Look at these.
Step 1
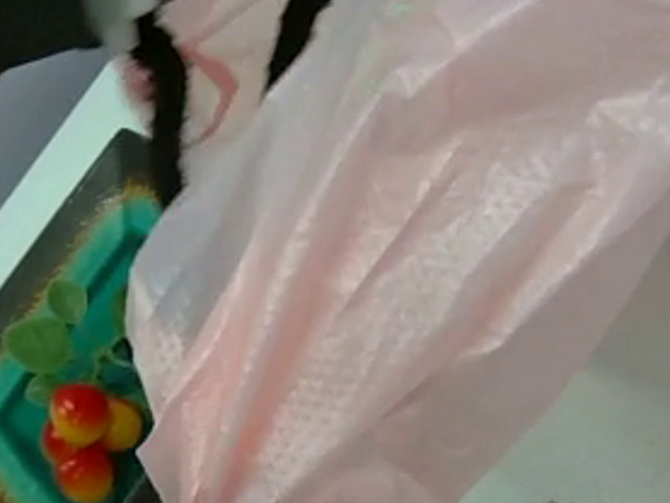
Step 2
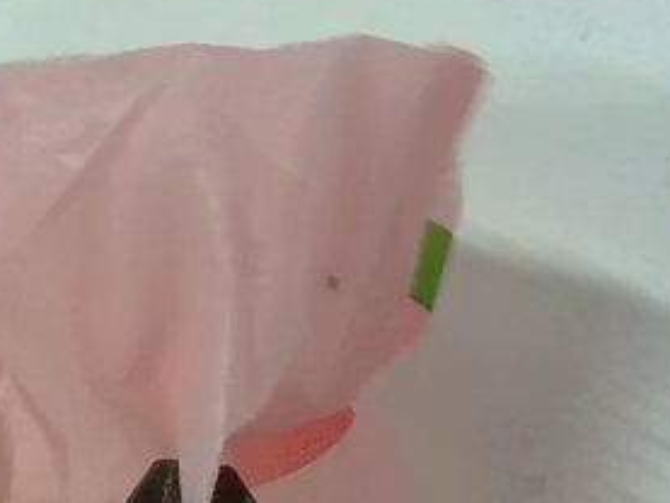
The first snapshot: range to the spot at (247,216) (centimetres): 13.0
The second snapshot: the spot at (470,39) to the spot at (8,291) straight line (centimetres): 14.4
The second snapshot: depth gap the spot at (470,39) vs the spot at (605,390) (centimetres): 4.0
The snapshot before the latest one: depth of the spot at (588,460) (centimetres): 31.5
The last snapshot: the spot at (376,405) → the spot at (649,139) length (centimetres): 9.4
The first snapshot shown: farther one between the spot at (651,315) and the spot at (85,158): spot at (85,158)
